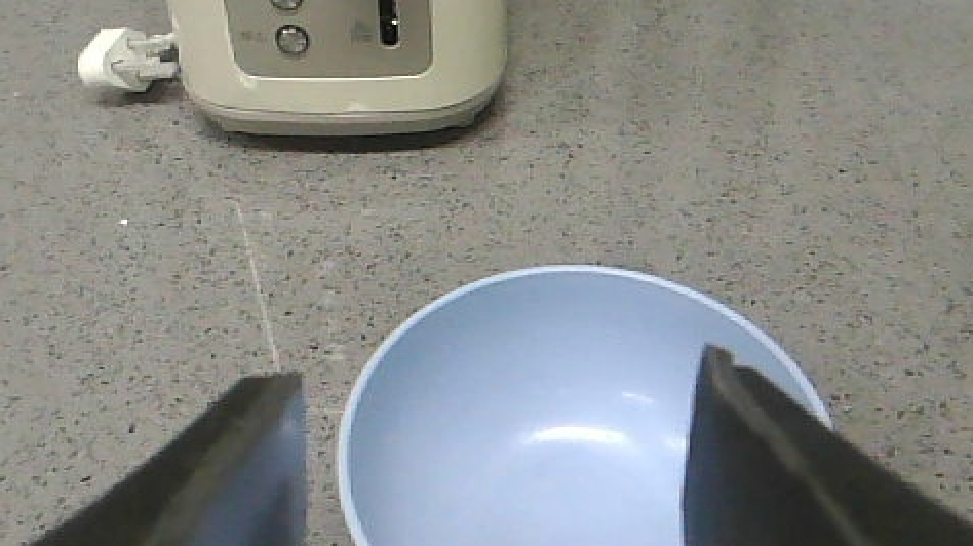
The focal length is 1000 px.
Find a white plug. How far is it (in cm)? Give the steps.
Position in the image: (124, 60)
Edge pixels: (128, 29), (128, 91)
Span in pixels = 91 - 29 = 62 px
Physical span: about 3.0 cm
Depth = focal length * physical span / span in pixels = 1000 * 3.0 / 62 = 48.4 cm
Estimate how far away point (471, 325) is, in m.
0.317
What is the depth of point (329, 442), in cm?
34.0
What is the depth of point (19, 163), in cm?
45.9
